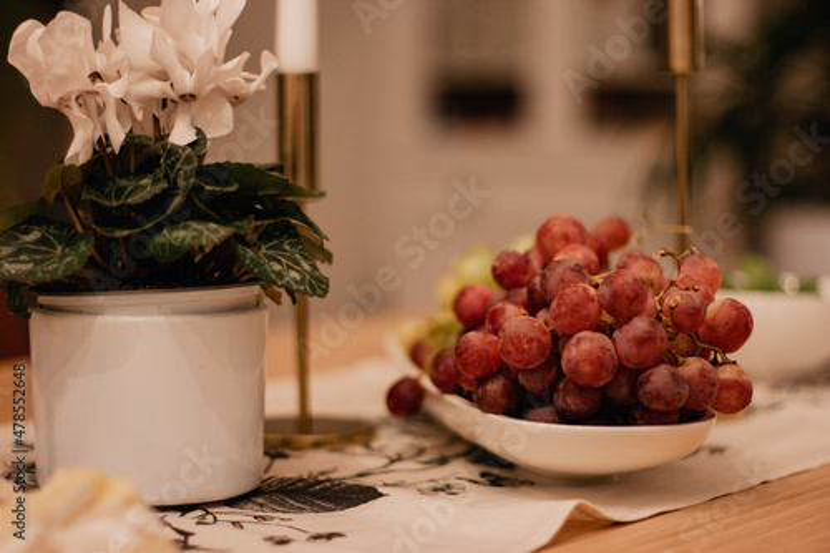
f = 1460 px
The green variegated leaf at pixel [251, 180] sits 63 cm from the camera.
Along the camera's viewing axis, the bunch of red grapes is 61 cm out.
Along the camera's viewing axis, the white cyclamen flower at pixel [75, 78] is 60 cm out.
